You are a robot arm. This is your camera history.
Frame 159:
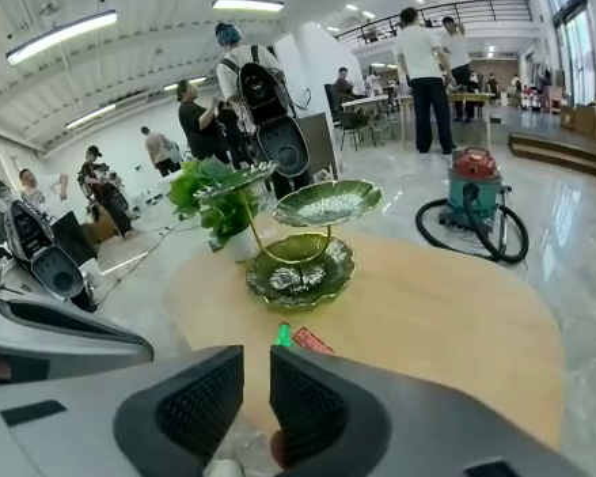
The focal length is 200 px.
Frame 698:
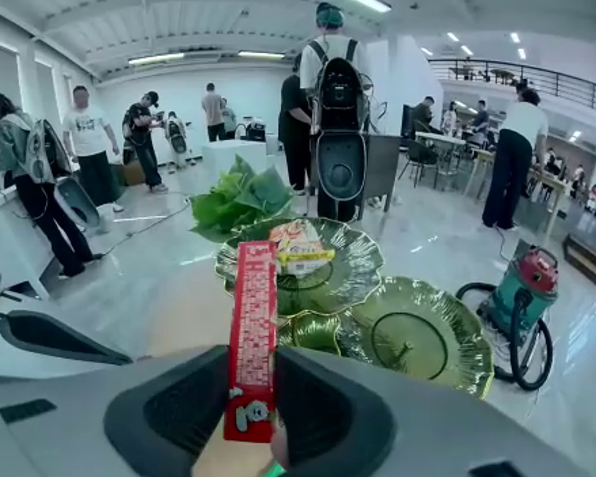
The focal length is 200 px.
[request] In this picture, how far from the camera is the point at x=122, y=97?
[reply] ~10.4 ft
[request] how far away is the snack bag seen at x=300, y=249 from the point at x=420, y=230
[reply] ~6.6 ft
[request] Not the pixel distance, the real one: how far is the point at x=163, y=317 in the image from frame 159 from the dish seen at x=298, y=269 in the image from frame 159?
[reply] ~3.6 ft
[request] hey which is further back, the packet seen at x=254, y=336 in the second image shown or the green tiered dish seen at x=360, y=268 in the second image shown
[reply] The green tiered dish
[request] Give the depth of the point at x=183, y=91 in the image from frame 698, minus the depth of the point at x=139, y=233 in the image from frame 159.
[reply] 3.8 ft
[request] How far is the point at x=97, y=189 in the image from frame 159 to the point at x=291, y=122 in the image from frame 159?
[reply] ~10.2 ft
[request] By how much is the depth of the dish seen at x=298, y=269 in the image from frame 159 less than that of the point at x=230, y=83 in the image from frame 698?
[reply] 12.3 ft
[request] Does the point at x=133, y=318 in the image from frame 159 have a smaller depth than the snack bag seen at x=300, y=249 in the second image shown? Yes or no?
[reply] No
